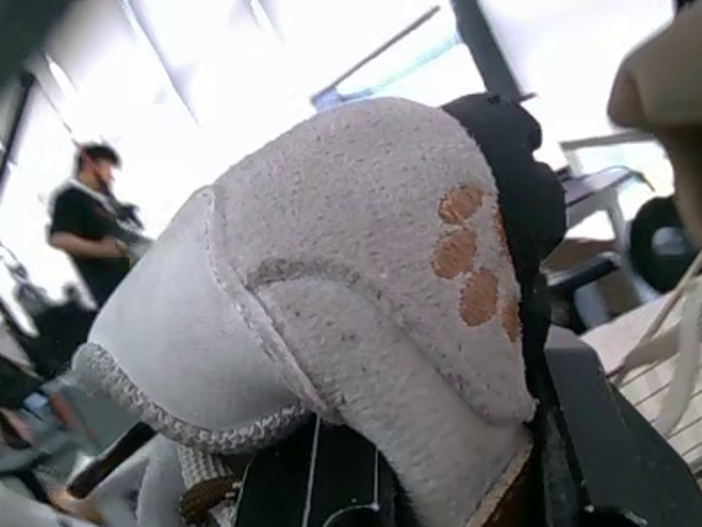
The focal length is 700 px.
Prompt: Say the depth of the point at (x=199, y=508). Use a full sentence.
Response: The distance between the lens and the point at (x=199, y=508) is 7 cm.

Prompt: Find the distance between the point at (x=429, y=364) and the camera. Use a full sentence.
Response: The image puts the point at (x=429, y=364) at a depth of 6 cm.

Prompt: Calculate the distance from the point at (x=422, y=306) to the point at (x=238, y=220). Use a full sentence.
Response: Measured point to point, the point at (x=422, y=306) and the point at (x=238, y=220) are 2 cm apart.

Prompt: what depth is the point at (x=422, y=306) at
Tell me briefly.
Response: The depth of the point at (x=422, y=306) is 6 cm.

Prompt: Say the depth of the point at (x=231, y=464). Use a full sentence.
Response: The distance from the camera to the point at (x=231, y=464) comes out to 7 cm.

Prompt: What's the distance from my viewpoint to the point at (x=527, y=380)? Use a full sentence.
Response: From the lens, the point at (x=527, y=380) is about 7 cm away.

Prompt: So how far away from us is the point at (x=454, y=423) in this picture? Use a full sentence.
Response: The estimated depth of the point at (x=454, y=423) from the camera is 6 cm.

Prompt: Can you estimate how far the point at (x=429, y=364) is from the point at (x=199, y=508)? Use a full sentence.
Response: The estimated distance from the point at (x=429, y=364) to the point at (x=199, y=508) is 3 cm.

